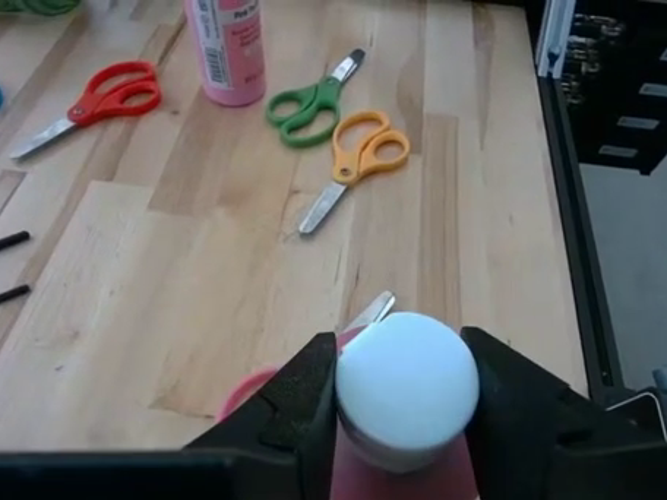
If a second camera were placed far out along the first camera's view direction, facing back at it, which object would it see as closer, the pink bottle near (x=236, y=86) or the white cap near (x=405, y=370)?
Answer: The pink bottle
Were both items moved onto the same ray from the camera without changing their distances, which would be the occluder, the pink bottle near (x=236, y=86) or the white cap near (x=405, y=370)?
Answer: The white cap
Sweeping your eyes across this photo in one direction, from which side, left or right, should you start so that the pink bottle near (x=236, y=86) is seen before the white cap near (x=405, y=370)?
Answer: Left
